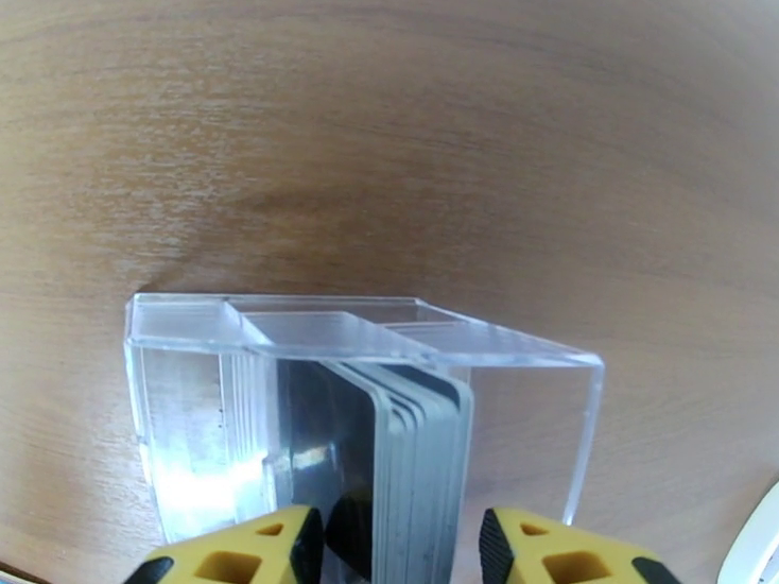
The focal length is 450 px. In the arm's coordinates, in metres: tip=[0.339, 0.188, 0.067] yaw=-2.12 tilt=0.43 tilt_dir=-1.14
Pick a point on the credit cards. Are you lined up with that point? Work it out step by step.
Credit cards: pixel (418, 448)
Where the gripper would land: (426, 514)
Offset right in the picture: about -0.004 m
Offset up in the picture: about 0.023 m
Picture right, in the arm's axes = (cos(yaw), sin(yaw)) = (cos(-2.12), sin(-2.12)) = (-0.522, -0.853)
Picture up, in the arm's axes = (-sin(yaw), cos(yaw)) = (0.853, -0.522)
Move = offset right * picture right + offset up * picture up = -0.004 * (-0.522, -0.853) + 0.023 * (0.853, -0.522) = (0.022, -0.009) m
New position = tip + move = (0.339, 0.188) + (0.022, -0.009) = (0.361, 0.179) m
Distance to move = sqrt(0.022^2 + (-0.009)^2) = 0.024 m
Lined up (within 0.02 m)? 0.024 >= 0.02, so no
